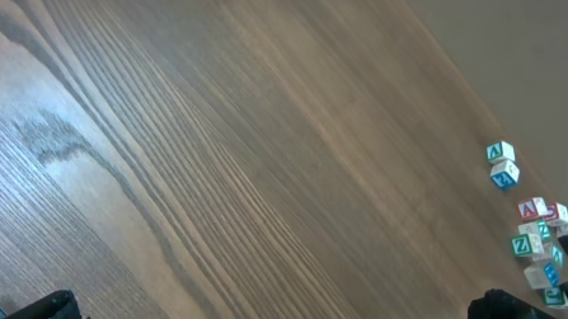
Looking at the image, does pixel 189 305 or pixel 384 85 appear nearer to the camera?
pixel 189 305

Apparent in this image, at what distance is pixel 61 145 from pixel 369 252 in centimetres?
34.2

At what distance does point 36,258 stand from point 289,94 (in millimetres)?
321

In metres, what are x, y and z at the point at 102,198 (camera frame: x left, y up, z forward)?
(0.157, -0.034, 0.355)

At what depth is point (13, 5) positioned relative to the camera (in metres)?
0.379

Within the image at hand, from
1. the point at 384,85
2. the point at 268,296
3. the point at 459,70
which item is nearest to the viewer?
the point at 268,296

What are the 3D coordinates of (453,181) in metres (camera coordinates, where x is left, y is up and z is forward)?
(-0.253, -0.032, 0.616)

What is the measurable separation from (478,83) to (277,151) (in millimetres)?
469

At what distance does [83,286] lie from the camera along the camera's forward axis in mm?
323

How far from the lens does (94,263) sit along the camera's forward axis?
33.3 centimetres

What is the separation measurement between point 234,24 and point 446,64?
417 millimetres

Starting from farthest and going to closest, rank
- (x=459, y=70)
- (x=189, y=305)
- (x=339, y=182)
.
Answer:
1. (x=459, y=70)
2. (x=339, y=182)
3. (x=189, y=305)

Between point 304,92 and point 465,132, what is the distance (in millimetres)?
319

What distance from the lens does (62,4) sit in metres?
0.404

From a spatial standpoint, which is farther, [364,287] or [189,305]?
[364,287]

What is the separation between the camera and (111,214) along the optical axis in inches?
13.93

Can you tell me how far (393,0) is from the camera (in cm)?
72.6

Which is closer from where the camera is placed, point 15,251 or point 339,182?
point 15,251

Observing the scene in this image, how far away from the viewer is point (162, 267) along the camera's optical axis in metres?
0.358

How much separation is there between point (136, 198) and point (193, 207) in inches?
2.10

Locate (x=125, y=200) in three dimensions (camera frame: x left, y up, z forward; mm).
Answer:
(141, -36, 364)

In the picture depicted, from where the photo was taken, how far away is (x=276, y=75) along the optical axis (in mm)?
514

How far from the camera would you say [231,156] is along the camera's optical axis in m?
0.437
